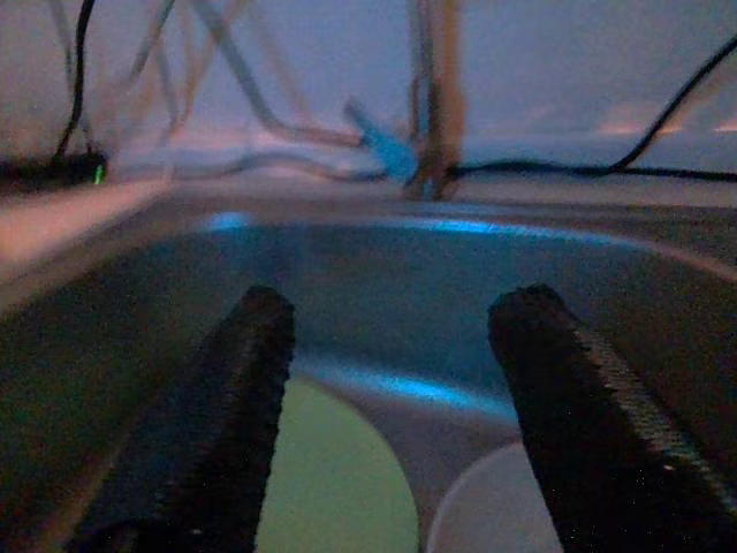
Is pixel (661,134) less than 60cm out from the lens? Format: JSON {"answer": true}
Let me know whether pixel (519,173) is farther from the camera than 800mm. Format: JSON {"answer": false}
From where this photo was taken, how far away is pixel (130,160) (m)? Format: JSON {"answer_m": 0.534}
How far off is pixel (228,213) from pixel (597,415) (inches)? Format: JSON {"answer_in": 15.0}
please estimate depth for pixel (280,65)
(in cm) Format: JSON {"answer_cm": 41.6}
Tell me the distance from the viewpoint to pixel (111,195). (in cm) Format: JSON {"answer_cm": 47.6}
